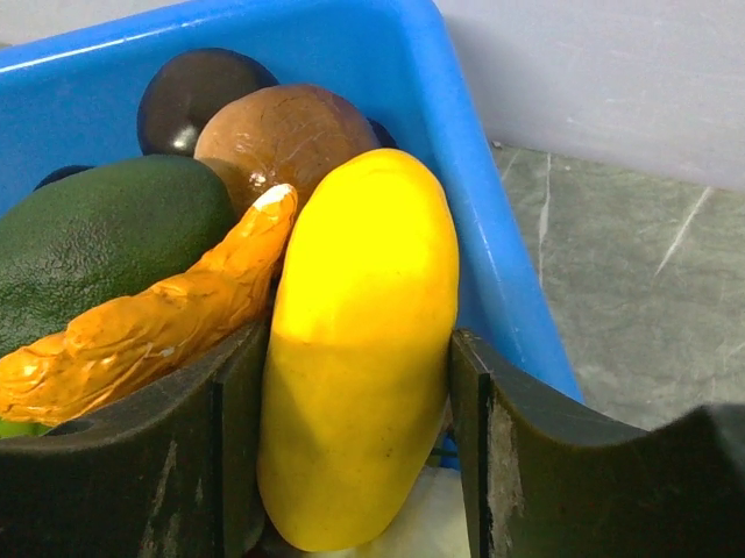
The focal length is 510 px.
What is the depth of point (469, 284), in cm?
15.7
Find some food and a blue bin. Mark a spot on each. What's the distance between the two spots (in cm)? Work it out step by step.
Food: at (366, 297), depth ~ 12.2 cm
Blue bin: at (20, 111), depth ~ 21.6 cm
Offset in the image plane ~ 17.0 cm
Depth offset = 21.6 - 12.2 = 9.4 cm
Straight-line distance = sqrt(offset in the image plane**2 + depth offset**2) = sqrt(17.0**2 + 9.4**2) = 19.4 cm
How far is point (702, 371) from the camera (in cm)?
25.3
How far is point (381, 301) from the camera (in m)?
0.123
